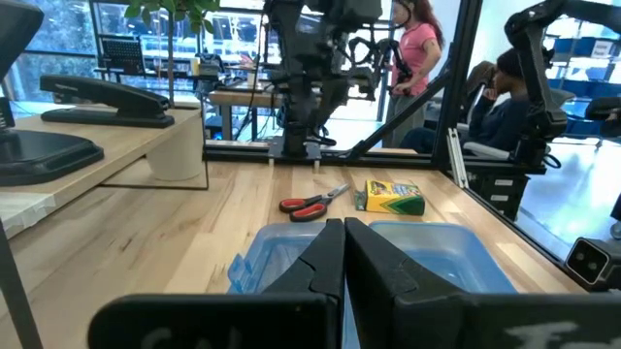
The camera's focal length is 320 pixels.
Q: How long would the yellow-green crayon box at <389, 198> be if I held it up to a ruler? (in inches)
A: About 4.8 in
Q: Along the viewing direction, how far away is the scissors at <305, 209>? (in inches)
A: About 20.4 in
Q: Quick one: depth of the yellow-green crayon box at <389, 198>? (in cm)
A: About 54.4 cm
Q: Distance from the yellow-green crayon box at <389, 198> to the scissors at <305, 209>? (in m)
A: About 0.148 m
